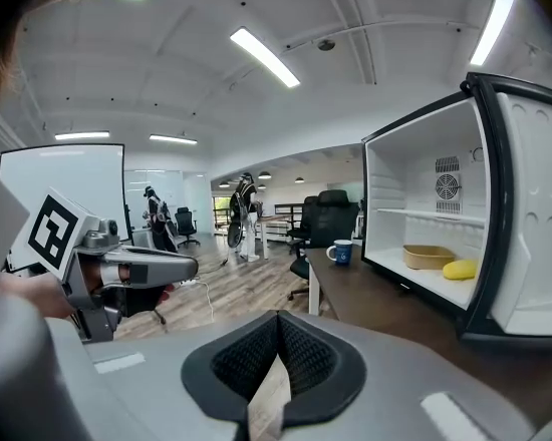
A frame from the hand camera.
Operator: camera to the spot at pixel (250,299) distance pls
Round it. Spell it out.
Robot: one hundred fifty-six centimetres
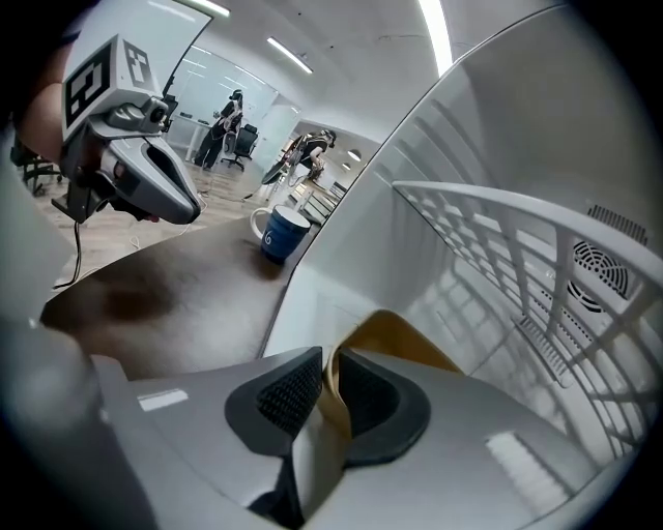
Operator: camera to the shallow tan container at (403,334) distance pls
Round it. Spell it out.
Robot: fourteen centimetres
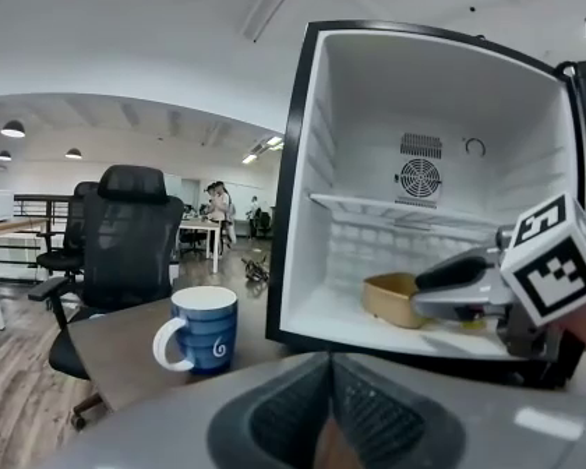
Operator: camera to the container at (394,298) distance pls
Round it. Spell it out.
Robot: twenty-six centimetres
